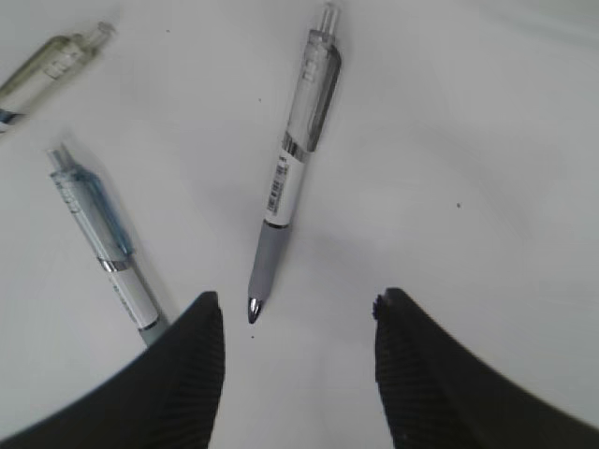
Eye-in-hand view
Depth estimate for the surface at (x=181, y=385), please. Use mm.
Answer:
81
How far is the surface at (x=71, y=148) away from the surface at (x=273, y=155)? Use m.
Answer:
0.091
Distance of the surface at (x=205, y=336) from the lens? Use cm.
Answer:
9.7
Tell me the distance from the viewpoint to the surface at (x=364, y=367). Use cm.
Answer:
24.3
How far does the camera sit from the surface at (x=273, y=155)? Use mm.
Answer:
206
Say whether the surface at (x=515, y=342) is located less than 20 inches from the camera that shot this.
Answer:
yes
